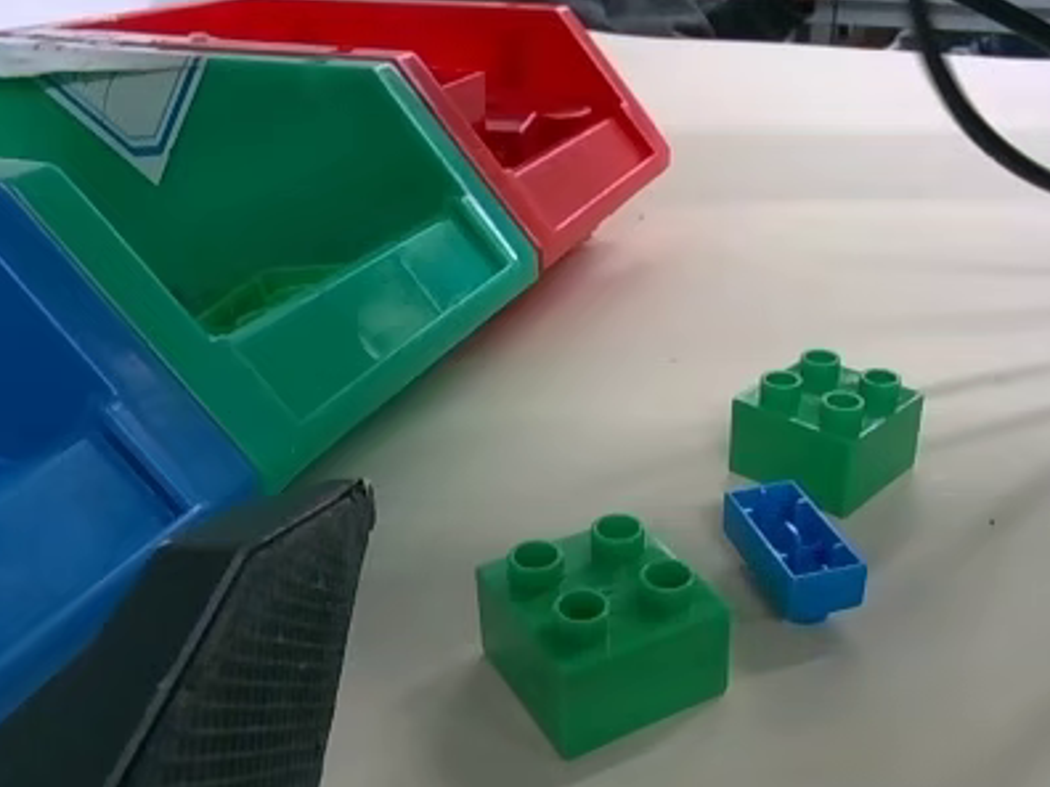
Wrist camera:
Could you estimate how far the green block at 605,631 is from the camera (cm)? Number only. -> 16.4
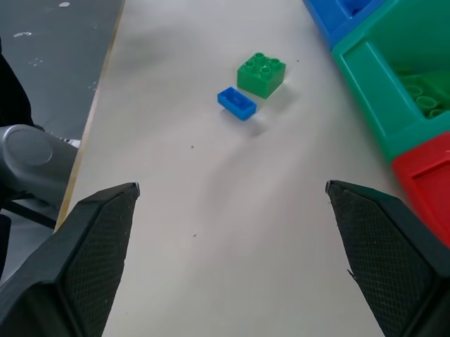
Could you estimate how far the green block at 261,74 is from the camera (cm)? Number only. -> 23.7
